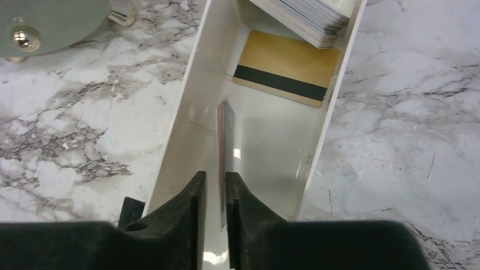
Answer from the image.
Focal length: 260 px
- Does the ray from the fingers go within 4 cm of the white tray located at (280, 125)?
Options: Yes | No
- No
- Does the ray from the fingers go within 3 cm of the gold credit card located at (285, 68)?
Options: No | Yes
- No
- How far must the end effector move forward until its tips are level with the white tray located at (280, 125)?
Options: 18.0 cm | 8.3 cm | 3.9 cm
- 8.3 cm
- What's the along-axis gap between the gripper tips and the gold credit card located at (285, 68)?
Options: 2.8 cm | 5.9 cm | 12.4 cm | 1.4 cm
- 12.4 cm
